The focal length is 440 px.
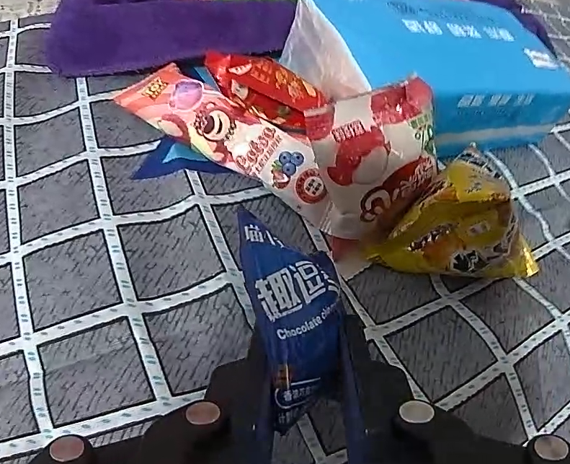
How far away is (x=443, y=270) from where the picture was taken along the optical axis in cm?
17.2

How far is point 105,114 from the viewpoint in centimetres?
20.4

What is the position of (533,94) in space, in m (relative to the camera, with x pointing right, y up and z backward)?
(0.131, 0.072, -0.200)

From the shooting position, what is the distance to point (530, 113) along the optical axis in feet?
0.709

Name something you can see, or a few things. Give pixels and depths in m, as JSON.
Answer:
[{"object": "pink strawberry packet", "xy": [227, 132], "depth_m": 0.189}, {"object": "yellow packet", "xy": [457, 223], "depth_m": 0.161}, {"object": "blue tissue pack", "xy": [429, 60], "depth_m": 0.183}, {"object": "dark blue chocolate-chip snack packet", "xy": [295, 309], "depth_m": 0.104}, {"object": "red-and-white packet", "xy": [378, 153], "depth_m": 0.159}, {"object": "purple cloth", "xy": [141, 23], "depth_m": 0.202}]

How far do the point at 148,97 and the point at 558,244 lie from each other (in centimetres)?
22.8

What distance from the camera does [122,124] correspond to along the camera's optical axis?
0.203 metres

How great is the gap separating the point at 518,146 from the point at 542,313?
0.122m

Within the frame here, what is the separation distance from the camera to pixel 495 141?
0.767ft

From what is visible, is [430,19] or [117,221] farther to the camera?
[430,19]

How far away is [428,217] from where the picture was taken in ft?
0.535

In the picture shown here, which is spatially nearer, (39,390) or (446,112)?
(39,390)

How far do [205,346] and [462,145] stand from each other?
0.168 metres

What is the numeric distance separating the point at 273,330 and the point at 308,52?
6.25 inches

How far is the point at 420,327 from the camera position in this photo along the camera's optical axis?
6.72 inches

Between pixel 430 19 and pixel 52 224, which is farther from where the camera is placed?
pixel 430 19

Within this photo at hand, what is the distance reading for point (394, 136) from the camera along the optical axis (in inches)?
6.29

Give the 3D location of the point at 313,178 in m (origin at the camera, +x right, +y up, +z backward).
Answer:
(0.012, 0.022, -0.186)
